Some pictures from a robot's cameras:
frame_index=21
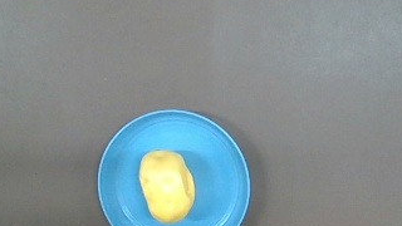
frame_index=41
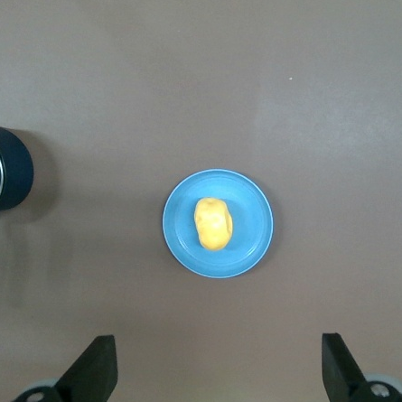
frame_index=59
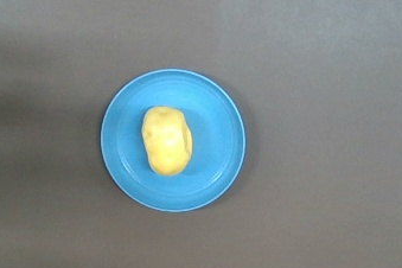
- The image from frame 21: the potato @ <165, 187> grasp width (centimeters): 6.2
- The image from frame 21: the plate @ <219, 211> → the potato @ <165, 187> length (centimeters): 8.6
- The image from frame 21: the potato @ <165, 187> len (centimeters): 9.3
